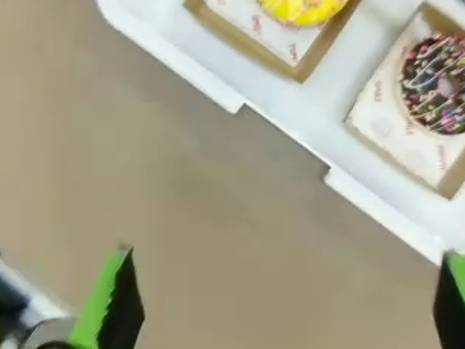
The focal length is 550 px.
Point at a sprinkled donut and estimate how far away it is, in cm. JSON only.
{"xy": [444, 76], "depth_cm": 48.5}
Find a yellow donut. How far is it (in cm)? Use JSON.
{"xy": [296, 3], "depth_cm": 47.8}
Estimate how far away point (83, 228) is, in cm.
48.8
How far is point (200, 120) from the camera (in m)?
0.502
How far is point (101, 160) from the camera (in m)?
0.493
